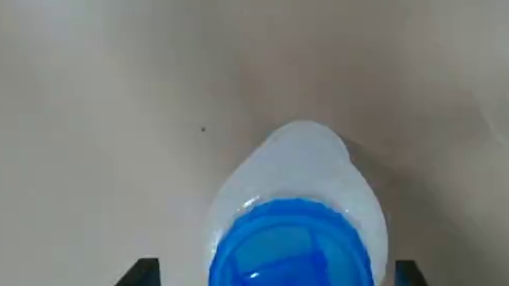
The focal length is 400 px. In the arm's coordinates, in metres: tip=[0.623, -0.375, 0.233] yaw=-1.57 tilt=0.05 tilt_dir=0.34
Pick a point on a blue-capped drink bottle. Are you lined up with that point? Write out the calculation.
Blue-capped drink bottle: at (298, 193)
Going straight down, the gripper lands at: (279, 265)
Error right in the picture ~ 0.007 m
Error up in the picture ~ 0.028 m
Picture right, in the arm's axes = (cos(yaw), sin(yaw)) = (cos(-1.57), sin(-1.57)) = (0.001, -1.000)
Picture up, in the arm's axes = (-sin(yaw), cos(yaw)) = (1.000, 0.001)
Move = error right * picture right + error up * picture up = 0.007 * (0.001, -1.000) + 0.028 * (1.000, 0.001) = (0.028, -0.007) m
Target = tip + move = (0.623, -0.375) + (0.028, -0.007) = (0.651, -0.382) m
Length of the move = sqrt(0.028**2 + (-0.007)**2) = 0.029 m
Lined up (within 0.02 m)? 0.029 >= 0.02, so no
